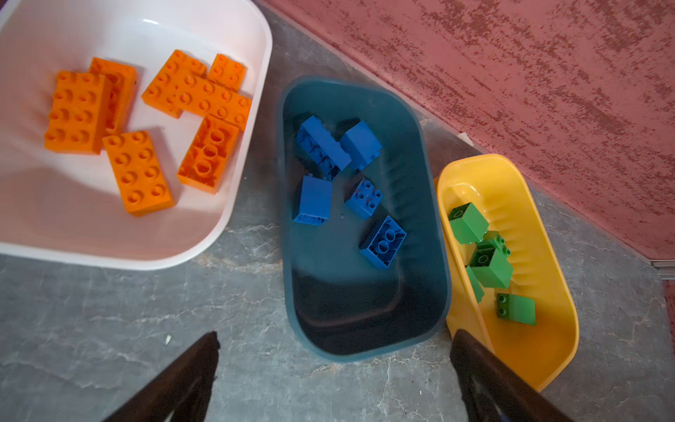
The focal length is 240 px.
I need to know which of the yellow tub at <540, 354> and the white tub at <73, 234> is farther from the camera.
the yellow tub

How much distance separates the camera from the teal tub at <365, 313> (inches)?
10.3 in

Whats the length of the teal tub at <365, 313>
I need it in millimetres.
243 mm

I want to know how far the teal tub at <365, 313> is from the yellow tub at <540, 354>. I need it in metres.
0.226 m

